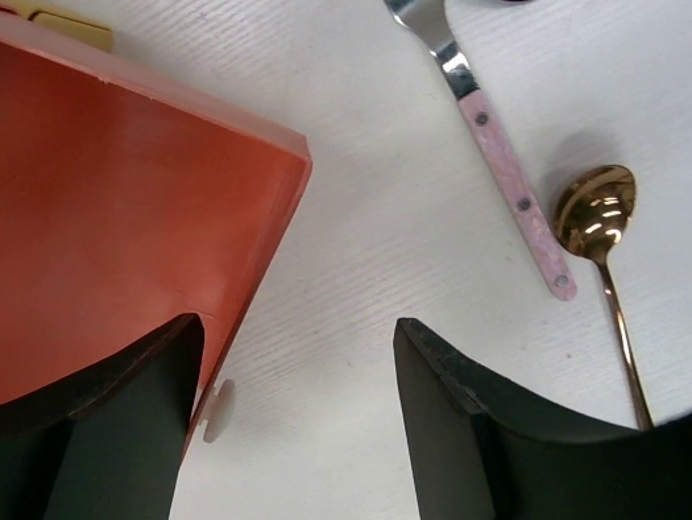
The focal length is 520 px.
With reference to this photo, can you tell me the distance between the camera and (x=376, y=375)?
285mm

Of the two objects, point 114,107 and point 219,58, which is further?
point 219,58

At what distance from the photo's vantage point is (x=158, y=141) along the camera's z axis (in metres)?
0.169

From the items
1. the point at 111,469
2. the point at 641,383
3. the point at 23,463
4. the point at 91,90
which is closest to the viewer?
the point at 23,463

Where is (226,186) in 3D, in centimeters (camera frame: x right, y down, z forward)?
(-4.2, -2.5, 17.7)

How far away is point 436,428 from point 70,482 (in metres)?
0.066

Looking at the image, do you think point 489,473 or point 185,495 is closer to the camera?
point 489,473

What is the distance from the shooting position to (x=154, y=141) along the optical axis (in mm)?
168

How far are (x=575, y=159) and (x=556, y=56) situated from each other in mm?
48

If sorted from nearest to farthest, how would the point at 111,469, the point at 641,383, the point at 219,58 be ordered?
1. the point at 111,469
2. the point at 219,58
3. the point at 641,383

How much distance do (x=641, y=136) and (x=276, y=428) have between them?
0.790 ft

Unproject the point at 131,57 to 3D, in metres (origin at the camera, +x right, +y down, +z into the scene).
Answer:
(-0.098, -0.092, 0.229)

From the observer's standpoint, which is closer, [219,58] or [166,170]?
[166,170]

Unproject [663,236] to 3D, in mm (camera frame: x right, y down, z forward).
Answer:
(157, -11, 263)

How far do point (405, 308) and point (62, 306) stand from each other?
6.37 inches

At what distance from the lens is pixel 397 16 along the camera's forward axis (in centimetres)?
22.5

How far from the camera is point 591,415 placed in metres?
0.296

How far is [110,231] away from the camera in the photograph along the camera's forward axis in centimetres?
17.9

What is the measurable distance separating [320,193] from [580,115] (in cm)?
12.5

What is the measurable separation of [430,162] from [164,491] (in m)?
0.185

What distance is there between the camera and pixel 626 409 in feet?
0.969

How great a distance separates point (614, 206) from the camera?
0.758 feet

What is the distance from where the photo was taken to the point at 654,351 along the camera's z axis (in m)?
0.284
